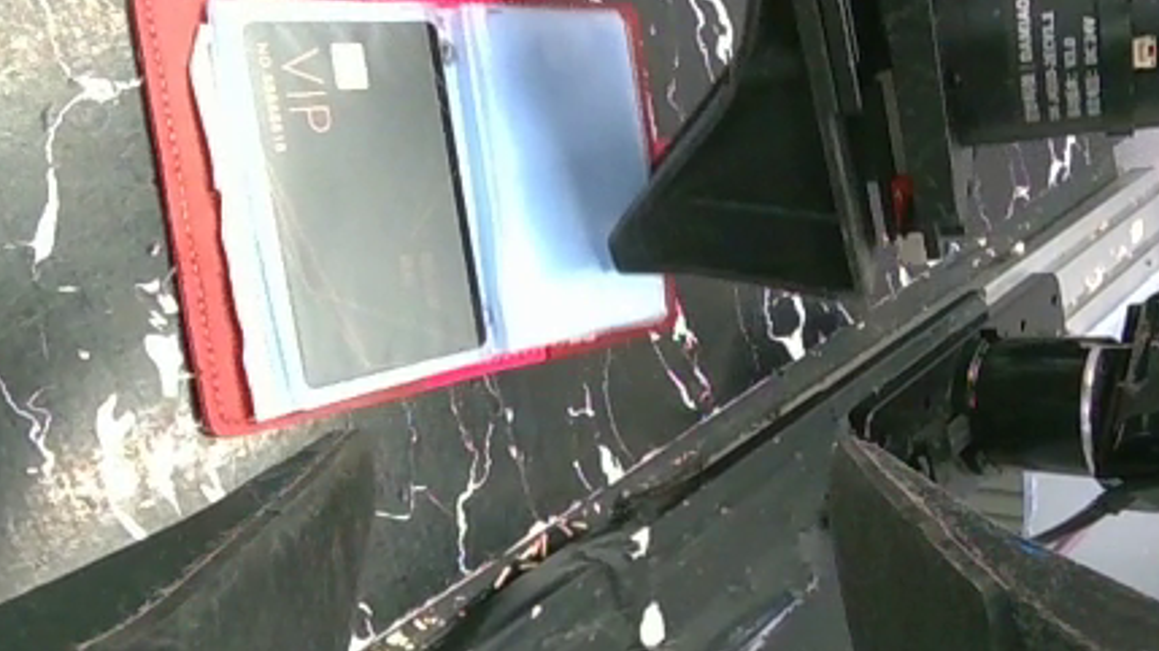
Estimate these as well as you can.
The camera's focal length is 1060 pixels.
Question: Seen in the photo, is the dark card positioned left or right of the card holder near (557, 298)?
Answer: Left

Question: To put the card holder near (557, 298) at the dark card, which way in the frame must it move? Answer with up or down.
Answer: Up

